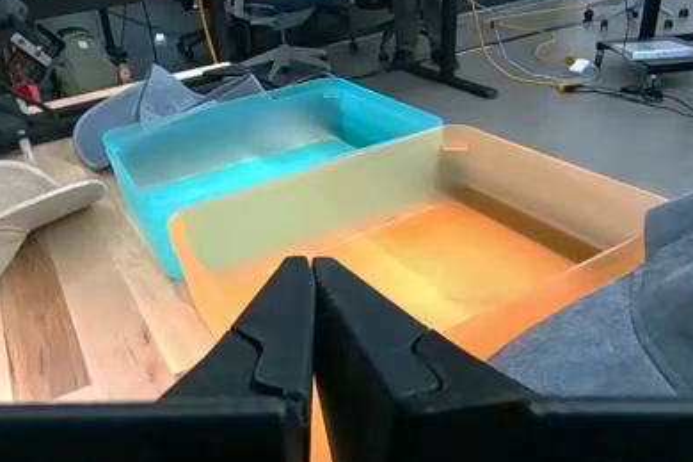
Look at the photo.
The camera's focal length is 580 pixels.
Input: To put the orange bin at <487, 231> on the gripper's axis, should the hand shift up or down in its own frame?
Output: down
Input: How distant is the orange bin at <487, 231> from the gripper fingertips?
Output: 375 mm
